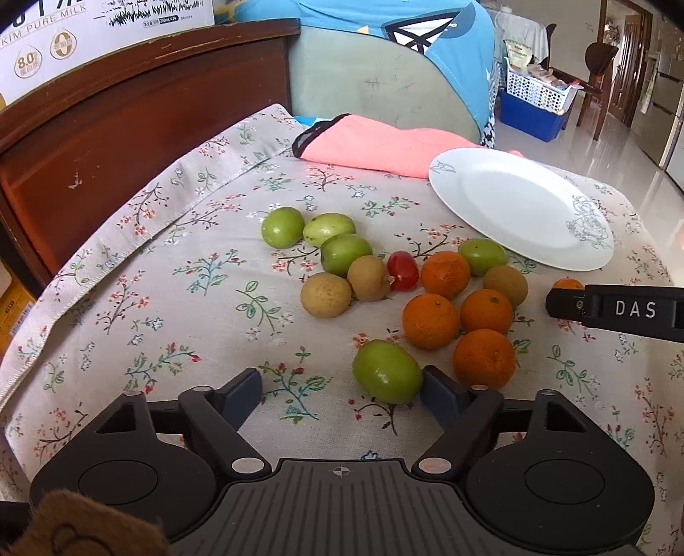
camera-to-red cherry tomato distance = 19.9 cm
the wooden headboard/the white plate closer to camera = The wooden headboard
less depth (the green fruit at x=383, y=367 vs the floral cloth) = The green fruit
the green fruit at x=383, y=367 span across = 3.6 cm
